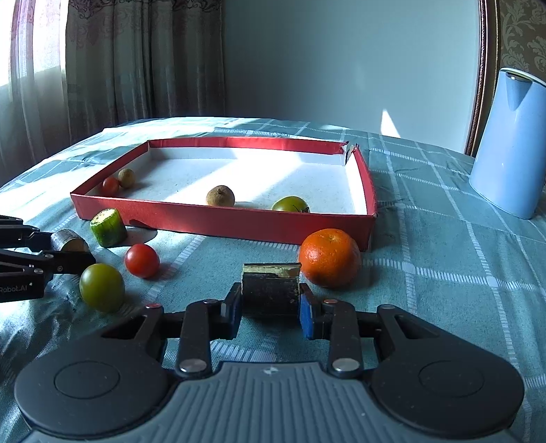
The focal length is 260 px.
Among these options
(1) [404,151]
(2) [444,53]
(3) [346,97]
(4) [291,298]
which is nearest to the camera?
(4) [291,298]

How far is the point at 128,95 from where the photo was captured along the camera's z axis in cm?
85.0

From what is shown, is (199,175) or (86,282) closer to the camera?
(86,282)

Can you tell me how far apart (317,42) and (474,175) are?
94.0 cm

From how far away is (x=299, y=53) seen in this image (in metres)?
1.017

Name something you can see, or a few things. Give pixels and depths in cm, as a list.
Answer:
- cloth-covered table (447, 273): 18.7 cm
- red tray (224, 219): 21.4 cm

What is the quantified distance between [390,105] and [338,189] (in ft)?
2.809

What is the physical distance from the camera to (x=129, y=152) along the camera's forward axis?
338 mm

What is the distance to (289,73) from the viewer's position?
3.575 feet

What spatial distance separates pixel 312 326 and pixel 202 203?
211mm

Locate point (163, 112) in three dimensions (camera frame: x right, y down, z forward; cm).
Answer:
(-50.2, -50.6, 104.6)

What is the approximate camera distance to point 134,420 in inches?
1.33

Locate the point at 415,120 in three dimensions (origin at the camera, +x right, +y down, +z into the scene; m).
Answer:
(0.577, -0.413, 0.884)

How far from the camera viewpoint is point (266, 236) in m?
0.218

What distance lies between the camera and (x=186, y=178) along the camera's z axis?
326mm

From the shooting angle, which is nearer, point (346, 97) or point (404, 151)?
point (404, 151)

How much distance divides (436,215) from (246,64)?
1.259m

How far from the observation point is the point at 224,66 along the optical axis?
4.071 ft
